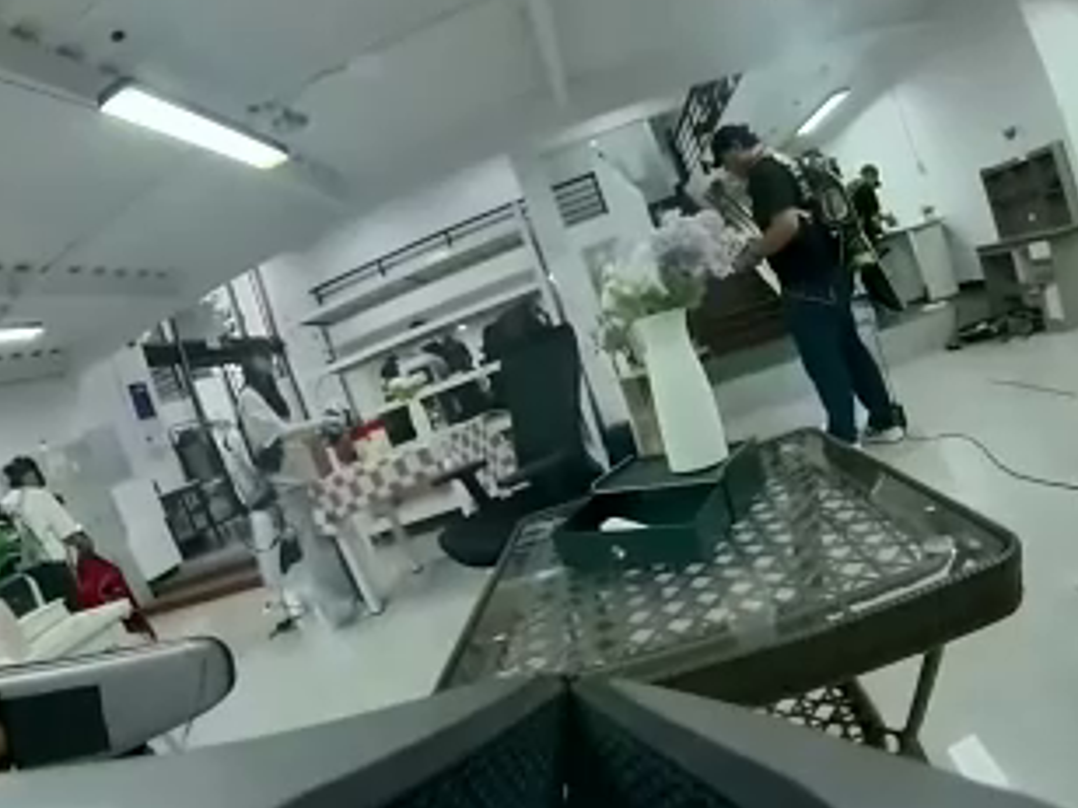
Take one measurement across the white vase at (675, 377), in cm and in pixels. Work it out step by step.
Actual span ≈ 23.1 cm
Edges: (657, 312), (701, 467)
Span in pixels = sqrt((701 - 657)^2 + (467 - 312)^2) = 161 px
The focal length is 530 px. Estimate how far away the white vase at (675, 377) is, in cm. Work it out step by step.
Depth = focal length * actual span / span in pixels = 530 * 23.1 / 161 = 76.0 cm
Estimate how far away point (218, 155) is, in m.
2.72
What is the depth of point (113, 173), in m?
2.31
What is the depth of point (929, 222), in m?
4.16
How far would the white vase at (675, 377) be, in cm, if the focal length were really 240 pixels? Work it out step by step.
Depth = focal length * actual span / span in pixels = 240 * 23.1 / 161 = 34.4 cm
